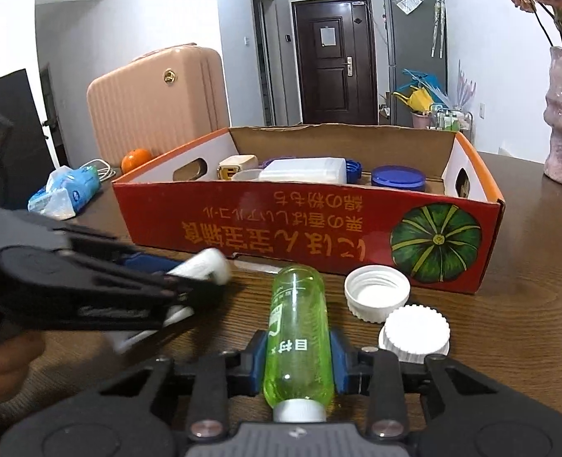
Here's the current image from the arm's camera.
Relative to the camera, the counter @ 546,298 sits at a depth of 6.3 inches.
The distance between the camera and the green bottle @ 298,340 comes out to 4.7 inches.
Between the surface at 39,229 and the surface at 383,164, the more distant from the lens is the surface at 383,164.
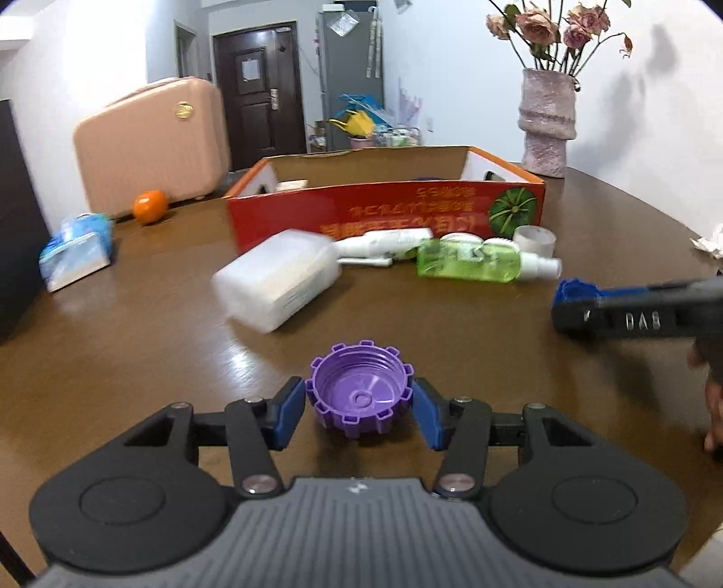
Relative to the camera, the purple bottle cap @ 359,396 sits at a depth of 6.2 inches.
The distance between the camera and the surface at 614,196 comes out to 20.6 inches.
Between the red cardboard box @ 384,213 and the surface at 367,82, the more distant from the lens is the surface at 367,82.
